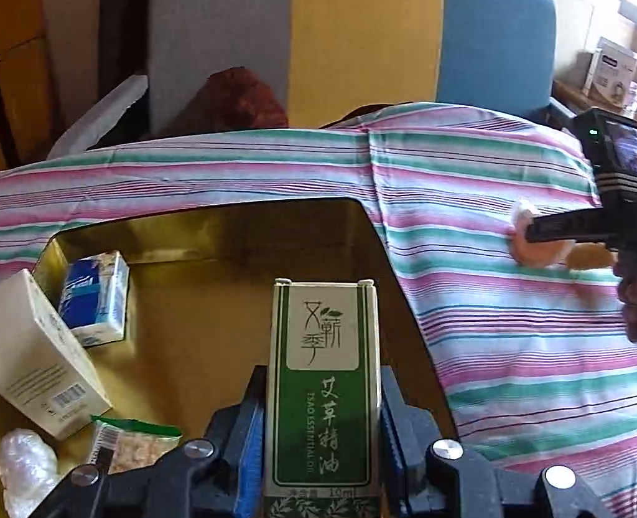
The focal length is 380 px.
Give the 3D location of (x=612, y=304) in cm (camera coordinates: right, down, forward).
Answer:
(31.9, 4.6, 32.3)

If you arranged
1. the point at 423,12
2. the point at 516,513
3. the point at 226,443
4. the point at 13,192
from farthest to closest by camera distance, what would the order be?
the point at 423,12 > the point at 13,192 > the point at 226,443 > the point at 516,513

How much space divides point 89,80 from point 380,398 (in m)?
1.48

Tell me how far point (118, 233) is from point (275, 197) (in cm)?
17.4

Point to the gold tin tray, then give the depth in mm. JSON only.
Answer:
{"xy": [218, 245], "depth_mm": 330}

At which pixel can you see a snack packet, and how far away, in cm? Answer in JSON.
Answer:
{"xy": [131, 447], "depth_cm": 17.9}

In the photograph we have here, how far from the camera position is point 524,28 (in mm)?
819

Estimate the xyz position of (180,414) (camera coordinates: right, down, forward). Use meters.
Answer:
(-0.092, 0.102, 0.226)

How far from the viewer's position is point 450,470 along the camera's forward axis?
65 millimetres

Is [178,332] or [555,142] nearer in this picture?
[178,332]

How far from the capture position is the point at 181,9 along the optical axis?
790 mm

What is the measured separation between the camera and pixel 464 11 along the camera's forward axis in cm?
80.3

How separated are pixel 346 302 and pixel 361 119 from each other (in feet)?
1.75

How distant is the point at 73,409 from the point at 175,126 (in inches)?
35.58

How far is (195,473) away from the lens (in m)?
0.07

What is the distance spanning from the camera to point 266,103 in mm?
841

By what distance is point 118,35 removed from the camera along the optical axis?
0.84 meters

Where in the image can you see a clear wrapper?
(25, 469)

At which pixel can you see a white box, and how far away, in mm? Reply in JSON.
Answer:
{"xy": [613, 74], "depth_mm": 908}

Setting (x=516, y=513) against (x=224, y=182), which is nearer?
(x=516, y=513)

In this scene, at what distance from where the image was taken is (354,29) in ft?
2.73

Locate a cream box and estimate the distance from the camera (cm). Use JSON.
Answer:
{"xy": [35, 357], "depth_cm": 16.1}
